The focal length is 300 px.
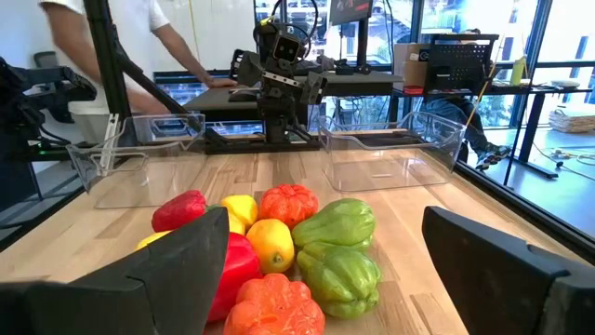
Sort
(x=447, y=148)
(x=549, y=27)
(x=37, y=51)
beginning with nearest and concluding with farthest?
(x=447, y=148) < (x=37, y=51) < (x=549, y=27)

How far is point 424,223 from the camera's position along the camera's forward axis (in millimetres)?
107

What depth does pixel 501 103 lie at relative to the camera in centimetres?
348.7

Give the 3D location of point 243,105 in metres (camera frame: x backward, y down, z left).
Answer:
(-1.056, -0.223, 0.207)

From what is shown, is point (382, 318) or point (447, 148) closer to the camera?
point (382, 318)

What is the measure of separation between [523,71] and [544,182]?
40.59 inches

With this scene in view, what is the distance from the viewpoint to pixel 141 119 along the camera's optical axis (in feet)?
2.295

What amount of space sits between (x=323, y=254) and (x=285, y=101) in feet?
1.572

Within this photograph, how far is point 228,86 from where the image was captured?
1417mm

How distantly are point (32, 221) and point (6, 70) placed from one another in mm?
389

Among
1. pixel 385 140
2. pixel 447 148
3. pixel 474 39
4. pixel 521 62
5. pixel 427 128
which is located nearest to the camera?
pixel 447 148

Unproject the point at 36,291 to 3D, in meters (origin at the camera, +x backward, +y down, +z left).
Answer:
(-0.037, 0.015, 0.033)

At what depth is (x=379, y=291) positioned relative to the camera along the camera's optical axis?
0.320m

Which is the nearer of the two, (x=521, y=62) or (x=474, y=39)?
(x=474, y=39)

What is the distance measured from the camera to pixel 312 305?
237mm

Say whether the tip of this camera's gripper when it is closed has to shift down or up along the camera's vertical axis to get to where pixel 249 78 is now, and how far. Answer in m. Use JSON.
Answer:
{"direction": "up", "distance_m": 0.177}

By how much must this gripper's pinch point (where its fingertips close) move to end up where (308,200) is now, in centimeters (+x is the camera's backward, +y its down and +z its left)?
(-30.0, 2.4, 0.2)

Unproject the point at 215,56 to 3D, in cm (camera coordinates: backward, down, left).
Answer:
(-321.6, -120.9, 93.1)

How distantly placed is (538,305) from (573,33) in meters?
5.136

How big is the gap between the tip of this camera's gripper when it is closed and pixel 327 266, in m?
0.187

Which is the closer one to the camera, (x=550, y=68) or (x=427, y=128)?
(x=427, y=128)

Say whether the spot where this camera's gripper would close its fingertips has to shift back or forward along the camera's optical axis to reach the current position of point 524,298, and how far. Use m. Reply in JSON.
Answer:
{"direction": "back", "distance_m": 0.045}

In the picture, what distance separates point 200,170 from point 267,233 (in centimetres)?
36.9

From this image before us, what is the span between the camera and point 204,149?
713mm

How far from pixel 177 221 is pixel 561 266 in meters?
0.376

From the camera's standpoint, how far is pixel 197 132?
701 millimetres

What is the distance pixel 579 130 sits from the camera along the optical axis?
385.8 cm
